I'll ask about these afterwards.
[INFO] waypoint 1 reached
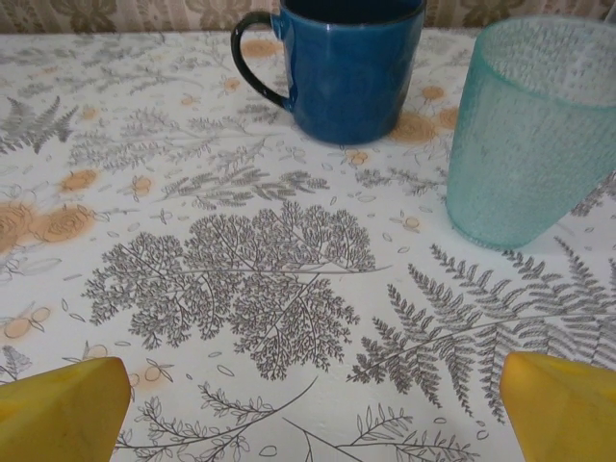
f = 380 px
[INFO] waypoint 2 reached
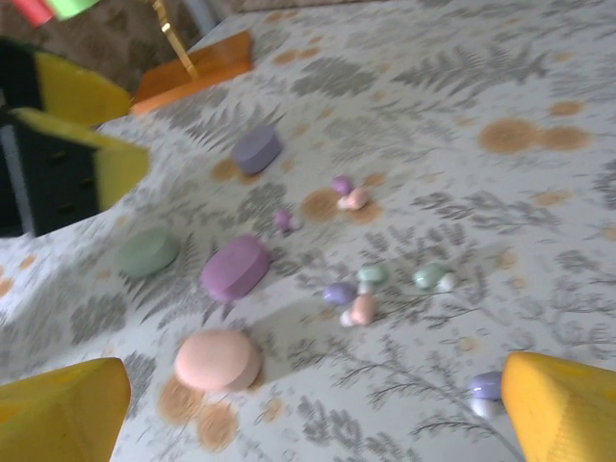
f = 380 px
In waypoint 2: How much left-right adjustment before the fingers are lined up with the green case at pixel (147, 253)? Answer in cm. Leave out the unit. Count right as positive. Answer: -15.2
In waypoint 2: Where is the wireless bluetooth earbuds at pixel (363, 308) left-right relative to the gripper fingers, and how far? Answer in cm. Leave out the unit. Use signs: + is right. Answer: +3.7
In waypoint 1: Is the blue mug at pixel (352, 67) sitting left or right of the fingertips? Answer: right
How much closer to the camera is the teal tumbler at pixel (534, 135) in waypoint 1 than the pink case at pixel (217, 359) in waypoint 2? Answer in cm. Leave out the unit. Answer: 10.6
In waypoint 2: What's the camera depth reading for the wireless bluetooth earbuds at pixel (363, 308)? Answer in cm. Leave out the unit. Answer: 25.8
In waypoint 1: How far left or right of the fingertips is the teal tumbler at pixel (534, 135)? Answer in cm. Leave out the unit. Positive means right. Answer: +8.9
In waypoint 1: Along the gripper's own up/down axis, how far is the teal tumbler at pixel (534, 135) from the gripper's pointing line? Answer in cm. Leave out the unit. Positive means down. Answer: -4.3
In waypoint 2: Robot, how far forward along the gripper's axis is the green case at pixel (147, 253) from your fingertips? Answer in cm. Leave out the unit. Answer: 24.1
